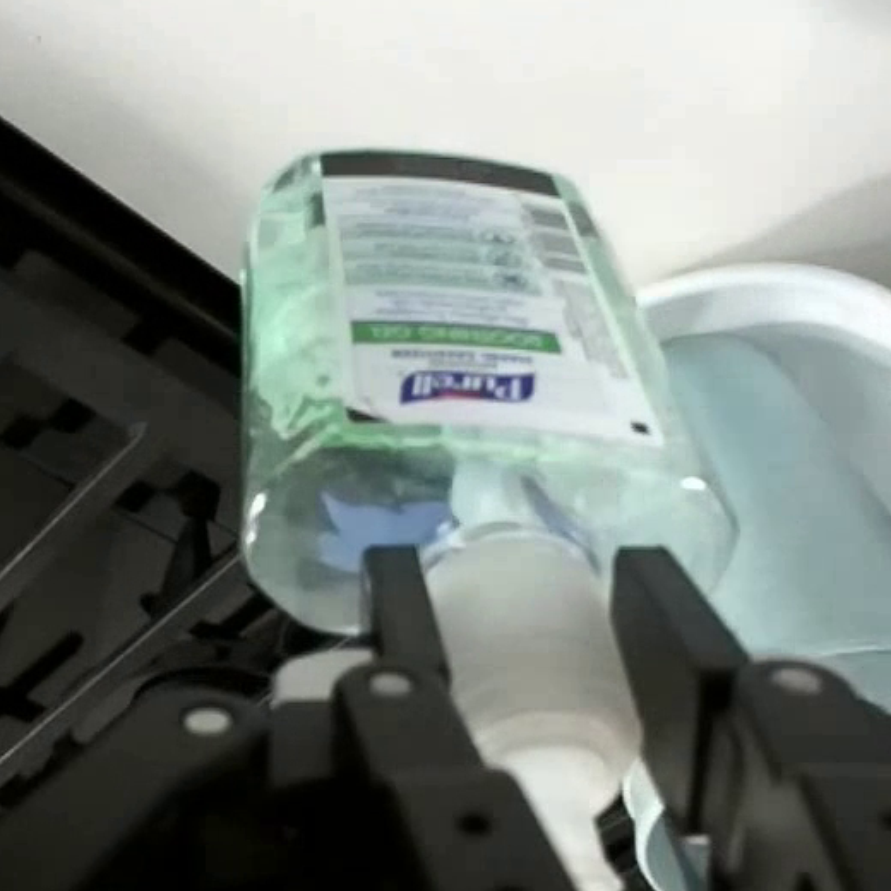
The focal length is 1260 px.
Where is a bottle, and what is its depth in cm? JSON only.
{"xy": [460, 412], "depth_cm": 17.0}
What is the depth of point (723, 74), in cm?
30.7
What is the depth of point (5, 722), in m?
0.488
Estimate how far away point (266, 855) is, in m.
0.119
